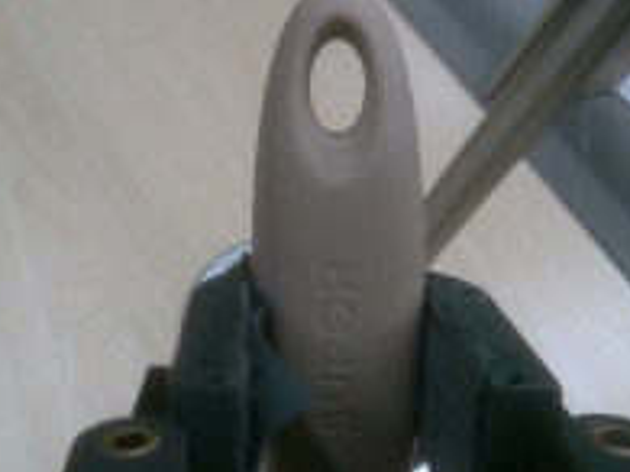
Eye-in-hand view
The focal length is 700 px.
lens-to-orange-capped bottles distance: Not in the image.
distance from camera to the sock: Not found.
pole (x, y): (557, 53)
